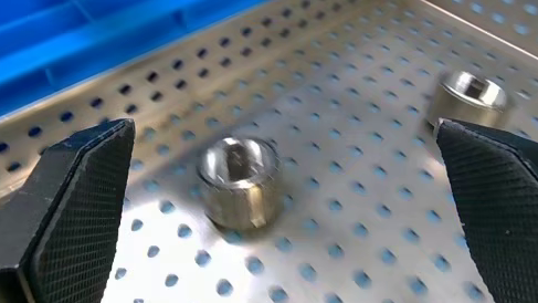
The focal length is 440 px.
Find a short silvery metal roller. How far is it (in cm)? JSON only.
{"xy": [238, 168], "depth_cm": 18.4}
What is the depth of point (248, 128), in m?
0.23
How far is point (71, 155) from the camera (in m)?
0.07
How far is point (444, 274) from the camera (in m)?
0.17
